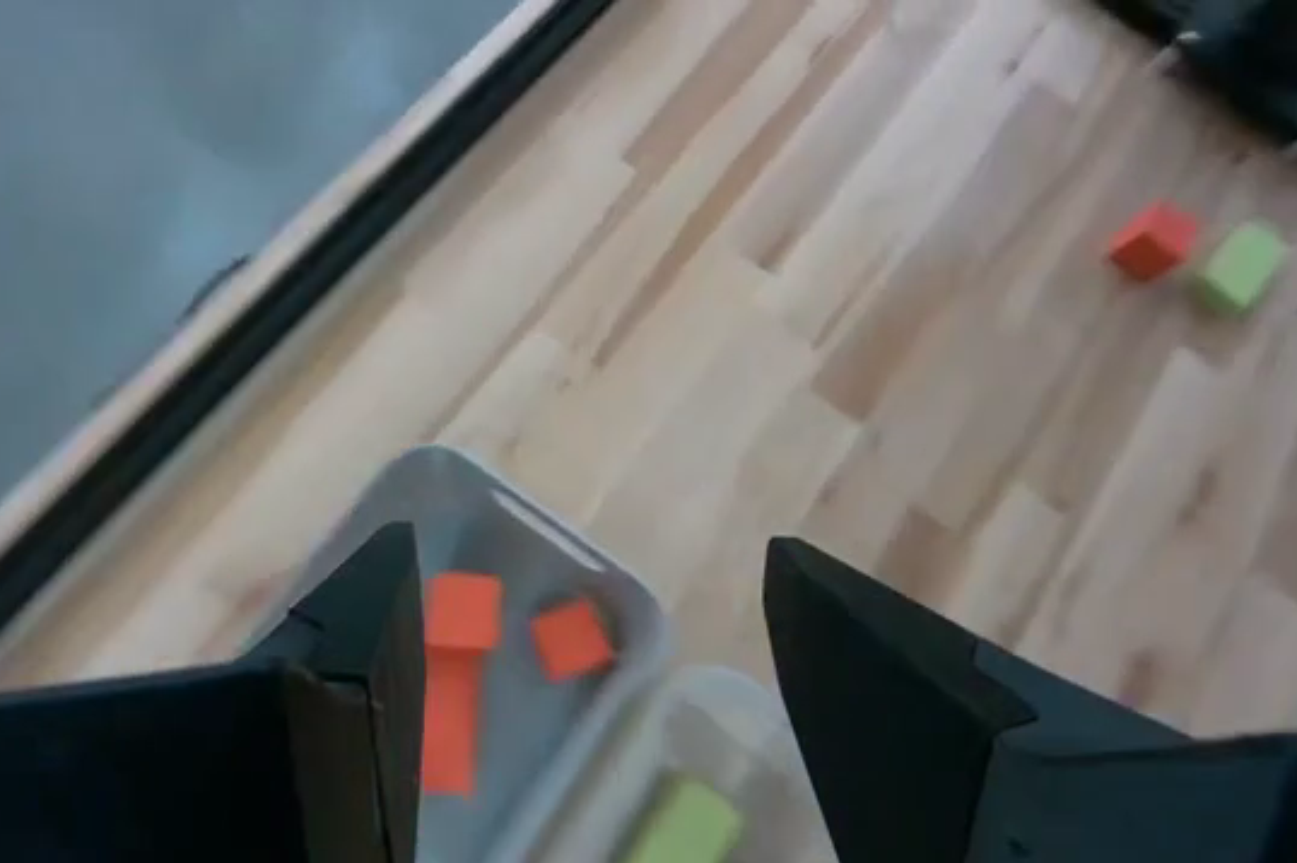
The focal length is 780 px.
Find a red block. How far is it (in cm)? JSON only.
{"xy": [1153, 242], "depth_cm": 46.6}
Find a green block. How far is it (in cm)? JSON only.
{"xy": [1245, 261], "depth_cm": 48.4}
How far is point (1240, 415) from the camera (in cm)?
47.0
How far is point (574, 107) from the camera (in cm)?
47.5
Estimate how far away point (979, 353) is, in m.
0.461
